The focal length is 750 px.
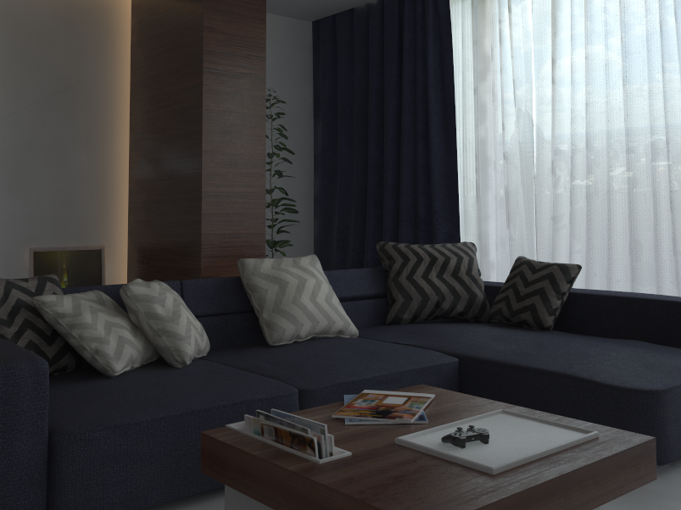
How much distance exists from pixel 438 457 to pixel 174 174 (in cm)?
341

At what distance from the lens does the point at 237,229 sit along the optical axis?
4657 millimetres

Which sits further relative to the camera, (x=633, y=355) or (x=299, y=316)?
(x=299, y=316)

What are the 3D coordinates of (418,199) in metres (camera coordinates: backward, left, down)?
(-5.35, -0.56, -0.40)

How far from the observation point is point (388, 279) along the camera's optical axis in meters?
4.11

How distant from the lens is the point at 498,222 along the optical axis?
193 inches

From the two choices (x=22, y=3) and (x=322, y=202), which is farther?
(x=322, y=202)

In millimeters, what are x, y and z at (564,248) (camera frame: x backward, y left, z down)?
(-4546, -1364, -38)

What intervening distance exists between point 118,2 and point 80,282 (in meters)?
2.01

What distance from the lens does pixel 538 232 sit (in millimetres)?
4661

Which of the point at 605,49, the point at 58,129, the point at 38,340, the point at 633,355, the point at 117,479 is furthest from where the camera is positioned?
the point at 58,129

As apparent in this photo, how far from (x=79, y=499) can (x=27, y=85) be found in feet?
11.6

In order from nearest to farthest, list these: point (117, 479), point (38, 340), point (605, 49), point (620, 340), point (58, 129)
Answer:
point (117, 479) < point (38, 340) < point (620, 340) < point (605, 49) < point (58, 129)

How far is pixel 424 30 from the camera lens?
529cm

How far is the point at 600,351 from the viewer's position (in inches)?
123

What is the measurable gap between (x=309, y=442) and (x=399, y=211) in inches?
154

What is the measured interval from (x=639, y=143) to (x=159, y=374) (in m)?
2.87

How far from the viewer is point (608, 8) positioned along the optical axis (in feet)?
13.7

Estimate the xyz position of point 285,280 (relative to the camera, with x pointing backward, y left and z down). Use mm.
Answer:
(-3487, 252, 115)

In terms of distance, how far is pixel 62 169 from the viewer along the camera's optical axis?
5121 millimetres

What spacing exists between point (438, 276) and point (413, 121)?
1.71 m

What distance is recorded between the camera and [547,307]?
3.66 metres
